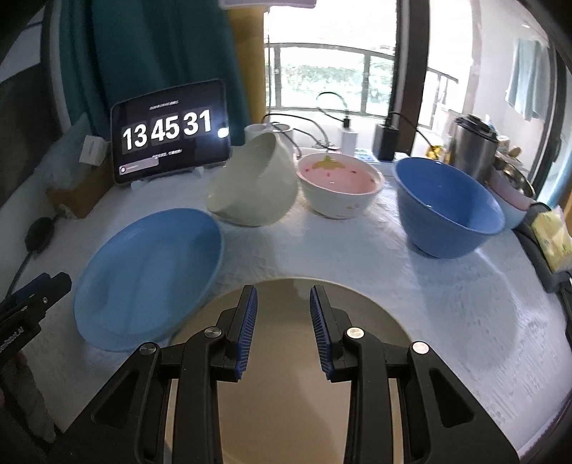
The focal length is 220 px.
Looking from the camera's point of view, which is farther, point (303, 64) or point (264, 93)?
point (303, 64)

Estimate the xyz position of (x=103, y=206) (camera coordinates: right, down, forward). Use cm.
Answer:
(-33.7, -4.9, 31.0)

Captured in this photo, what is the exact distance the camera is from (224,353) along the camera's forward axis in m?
0.071

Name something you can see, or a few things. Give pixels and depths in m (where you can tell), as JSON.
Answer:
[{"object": "blue bowl", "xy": [447, 207], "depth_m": 0.266}, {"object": "beige plate", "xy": [282, 357], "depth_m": 0.160}, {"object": "yellow pack", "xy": [552, 239]}, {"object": "pale green bowl", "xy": [254, 189], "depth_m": 0.202}, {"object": "steel container", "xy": [476, 146]}, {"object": "blue plate", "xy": [150, 271], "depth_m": 0.213}]

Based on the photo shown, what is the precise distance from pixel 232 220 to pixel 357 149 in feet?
1.018

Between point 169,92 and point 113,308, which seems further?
point 169,92

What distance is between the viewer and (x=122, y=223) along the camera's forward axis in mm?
277

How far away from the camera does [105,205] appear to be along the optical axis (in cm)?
31.2

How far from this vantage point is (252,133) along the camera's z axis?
35.9 cm

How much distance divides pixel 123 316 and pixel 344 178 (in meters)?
0.343

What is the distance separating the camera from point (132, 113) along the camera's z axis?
1.014 feet

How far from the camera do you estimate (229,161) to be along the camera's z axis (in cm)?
28.6

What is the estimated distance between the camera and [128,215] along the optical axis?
0.957ft

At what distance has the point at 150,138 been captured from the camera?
1.098 ft

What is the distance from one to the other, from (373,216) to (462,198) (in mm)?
150

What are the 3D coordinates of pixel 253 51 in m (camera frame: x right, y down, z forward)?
(-0.053, -0.330, 0.295)

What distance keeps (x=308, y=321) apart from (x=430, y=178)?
0.871 feet

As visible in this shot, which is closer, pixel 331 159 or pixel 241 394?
pixel 241 394
